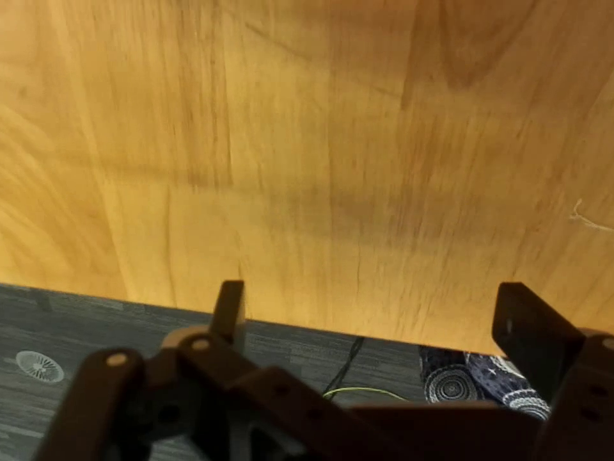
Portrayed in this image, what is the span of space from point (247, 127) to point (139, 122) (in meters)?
0.053

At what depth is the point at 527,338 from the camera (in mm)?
143

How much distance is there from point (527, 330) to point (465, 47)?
4.24 inches

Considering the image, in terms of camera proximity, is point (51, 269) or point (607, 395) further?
point (51, 269)

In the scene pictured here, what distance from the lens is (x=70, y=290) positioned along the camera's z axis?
30.4cm

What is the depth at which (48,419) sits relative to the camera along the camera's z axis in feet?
7.275

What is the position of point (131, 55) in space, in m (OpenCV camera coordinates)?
(-0.077, -0.077, 0.202)

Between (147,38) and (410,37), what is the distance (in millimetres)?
108

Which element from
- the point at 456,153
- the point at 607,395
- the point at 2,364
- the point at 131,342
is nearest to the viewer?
the point at 607,395

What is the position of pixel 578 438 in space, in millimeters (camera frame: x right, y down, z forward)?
(44, 34, 79)

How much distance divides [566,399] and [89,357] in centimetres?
10.0

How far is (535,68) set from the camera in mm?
185

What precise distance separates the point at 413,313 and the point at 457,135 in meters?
0.112

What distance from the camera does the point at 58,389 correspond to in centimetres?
203.4

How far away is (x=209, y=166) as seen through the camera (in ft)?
0.759

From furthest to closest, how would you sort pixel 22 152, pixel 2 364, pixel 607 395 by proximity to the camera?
pixel 2 364, pixel 22 152, pixel 607 395

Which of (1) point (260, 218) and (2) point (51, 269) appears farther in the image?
(2) point (51, 269)

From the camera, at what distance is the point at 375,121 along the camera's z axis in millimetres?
207

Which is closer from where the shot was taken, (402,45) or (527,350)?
(527,350)

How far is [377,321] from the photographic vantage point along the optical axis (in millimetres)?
283

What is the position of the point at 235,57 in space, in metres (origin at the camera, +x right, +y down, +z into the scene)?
(-0.031, -0.073, 0.197)

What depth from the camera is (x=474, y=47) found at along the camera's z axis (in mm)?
183

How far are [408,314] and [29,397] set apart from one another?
2397mm
